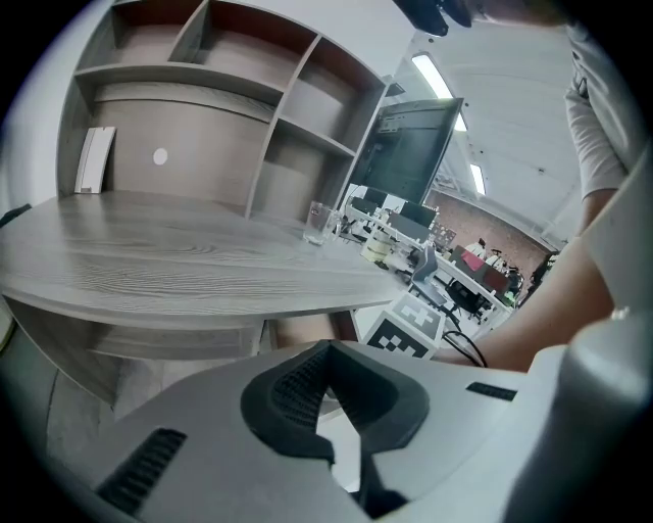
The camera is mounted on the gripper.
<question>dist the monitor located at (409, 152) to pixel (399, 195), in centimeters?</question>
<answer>Roughly 27.1 cm.</answer>
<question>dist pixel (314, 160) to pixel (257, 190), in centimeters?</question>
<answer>Roughly 22.6 cm.</answer>
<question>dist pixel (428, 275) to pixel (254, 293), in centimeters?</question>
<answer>Roughly 194.6 cm.</answer>
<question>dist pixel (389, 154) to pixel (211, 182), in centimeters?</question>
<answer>Roughly 98.1 cm.</answer>
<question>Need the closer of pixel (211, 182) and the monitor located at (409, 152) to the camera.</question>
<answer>Pixel (211, 182).</answer>
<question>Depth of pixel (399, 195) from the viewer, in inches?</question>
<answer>Roughly 31.0 in.</answer>
